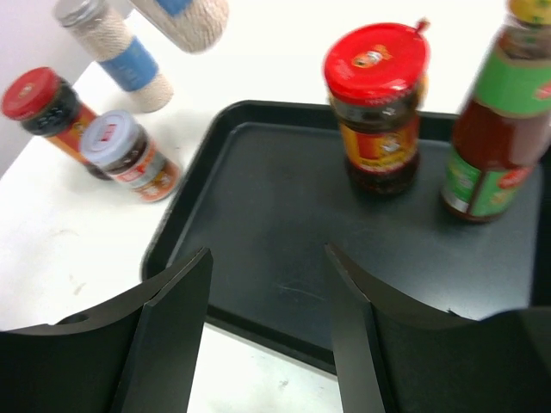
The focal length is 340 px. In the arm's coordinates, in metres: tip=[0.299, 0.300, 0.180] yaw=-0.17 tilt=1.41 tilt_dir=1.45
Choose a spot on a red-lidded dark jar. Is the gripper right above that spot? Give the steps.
Red-lidded dark jar: at (375, 66)
Where the gripper would land: (332, 324)
Offset right in the picture ≈ 0.066 m
Offset up in the picture ≈ 0.121 m
Picture right, in the arm's axes = (cos(yaw), sin(yaw)) = (cos(-0.17), sin(-0.17)) = (0.986, -0.169)
Picture up, in the arm's axes = (-sin(yaw), cos(yaw)) = (0.169, 0.986)
Move = offset right × picture right + offset up × picture up = 0.066 × (0.986, -0.169) + 0.121 × (0.169, 0.986) = (0.086, 0.108) m
New position = tip + move = (0.299, 0.300) + (0.086, 0.108) = (0.385, 0.408) m
Distance to move = √(0.086² + 0.108²) = 0.138 m
Lined up (within 0.02 m)? 0.138 ≥ 0.02, so no
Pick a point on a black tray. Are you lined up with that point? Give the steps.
Black tray: at (267, 194)
Where the gripper would land: (332, 324)
Offset right in the picture ≈ -0.055 m
Offset up in the picture ≈ 0.136 m
Picture right, in the arm's axes = (cos(yaw), sin(yaw)) = (cos(-0.17), sin(-0.17)) = (0.986, -0.169)
Picture up, in the arm's axes = (-sin(yaw), cos(yaw)) = (0.169, 0.986)
Move = offset right × picture right + offset up × picture up = -0.055 × (0.986, -0.169) + 0.136 × (0.169, 0.986) = (-0.031, 0.143) m
New position = tip + move = (0.299, 0.300) + (-0.031, 0.143) = (0.268, 0.443) m
Distance to move = √((-0.031)² + 0.143²) = 0.146 m
Lined up (within 0.02 m)? 0.146 ≥ 0.02, so no
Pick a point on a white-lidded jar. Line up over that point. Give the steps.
White-lidded jar: at (96, 25)
Where the gripper would land: (332, 324)
Offset right in the picture ≈ -0.205 m
Offset up in the picture ≈ 0.305 m
Picture right, in the arm's axes = (cos(yaw), sin(yaw)) = (cos(-0.17), sin(-0.17)) = (0.986, -0.169)
Picture up, in the arm's axes = (-sin(yaw), cos(yaw)) = (0.169, 0.986)
Move = offset right × picture right + offset up × picture up = -0.205 × (0.986, -0.169) + 0.305 × (0.169, 0.986) = (-0.151, 0.335) m
New position = tip + move = (0.299, 0.300) + (-0.151, 0.335) = (0.148, 0.635) m
Distance to move = √((-0.151)² + 0.335²) = 0.367 m
Already lined up (within 0.02 m)? 0.367 ≥ 0.02, so no
